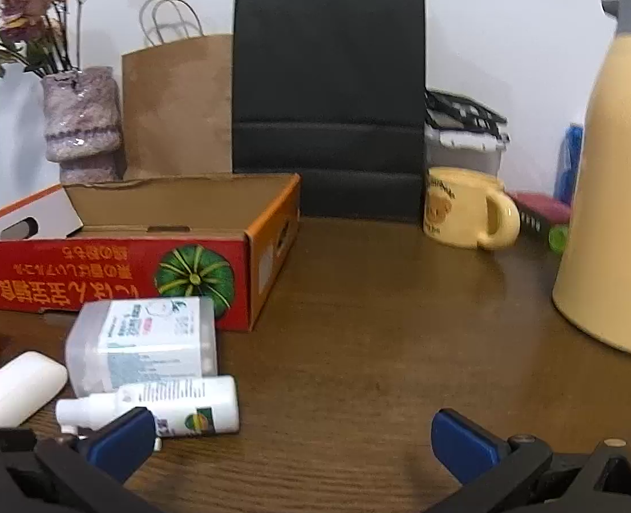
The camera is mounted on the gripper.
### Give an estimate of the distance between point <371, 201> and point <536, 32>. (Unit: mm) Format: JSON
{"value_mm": 405}

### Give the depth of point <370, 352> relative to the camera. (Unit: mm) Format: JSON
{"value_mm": 274}

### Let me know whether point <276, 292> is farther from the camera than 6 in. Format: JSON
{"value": true}

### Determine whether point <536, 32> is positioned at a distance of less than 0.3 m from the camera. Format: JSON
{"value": false}

